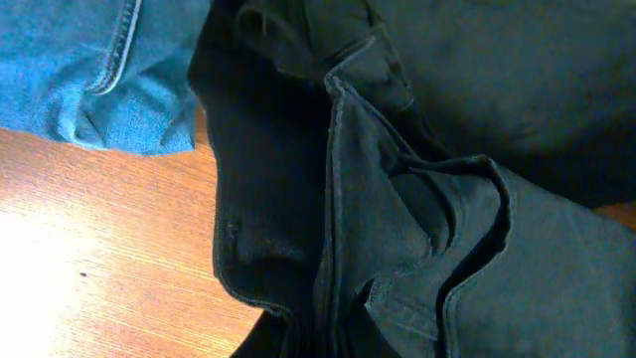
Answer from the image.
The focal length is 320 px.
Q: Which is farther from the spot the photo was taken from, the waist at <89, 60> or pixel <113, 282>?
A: pixel <113, 282>
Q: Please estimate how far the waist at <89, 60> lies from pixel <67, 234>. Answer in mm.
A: 153mm
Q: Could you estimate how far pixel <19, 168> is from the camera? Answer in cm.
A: 26.0cm
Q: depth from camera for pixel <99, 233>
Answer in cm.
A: 27.1cm
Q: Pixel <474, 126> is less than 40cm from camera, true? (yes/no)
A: yes
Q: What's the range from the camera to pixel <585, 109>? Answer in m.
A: 0.308m
